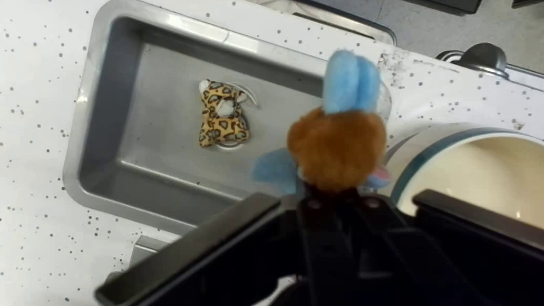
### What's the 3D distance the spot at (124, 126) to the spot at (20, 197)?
115 mm

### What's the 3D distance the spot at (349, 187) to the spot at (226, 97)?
244 mm

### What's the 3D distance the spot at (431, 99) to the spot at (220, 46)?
181 mm

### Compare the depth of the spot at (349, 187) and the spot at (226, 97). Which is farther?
the spot at (226, 97)

